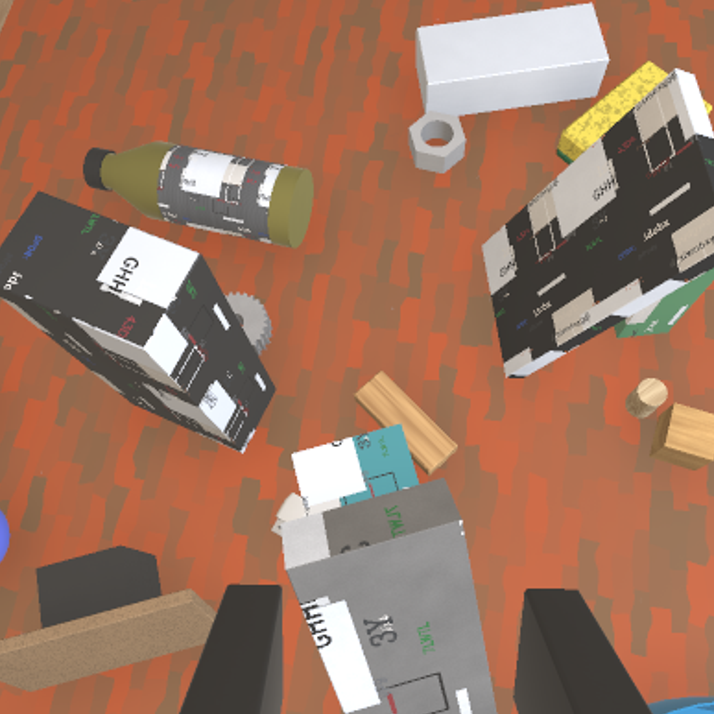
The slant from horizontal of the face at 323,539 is 37°.
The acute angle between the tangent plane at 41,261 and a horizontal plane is 0°.
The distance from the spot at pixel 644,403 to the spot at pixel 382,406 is 0.167 metres.
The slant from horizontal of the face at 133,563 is 90°.
